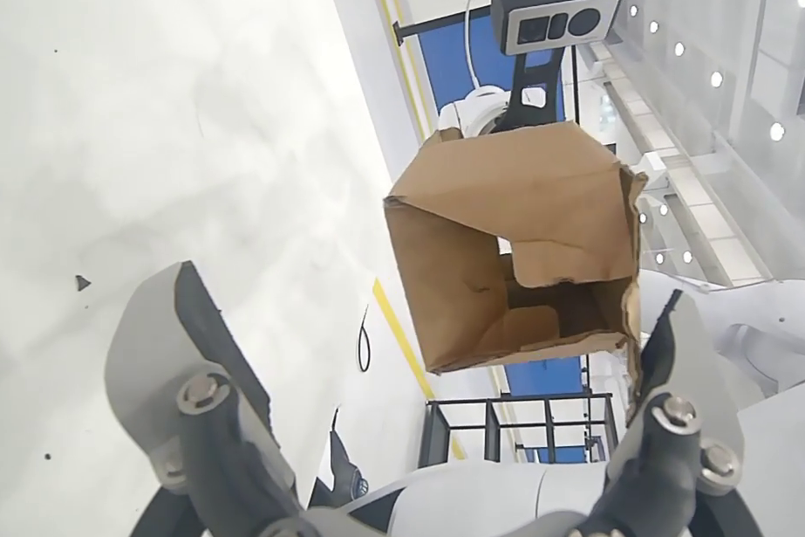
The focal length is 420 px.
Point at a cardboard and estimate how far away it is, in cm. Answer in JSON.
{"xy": [547, 189], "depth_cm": 14.3}
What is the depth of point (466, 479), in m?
0.518
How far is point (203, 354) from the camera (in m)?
0.082
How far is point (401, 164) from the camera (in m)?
2.644
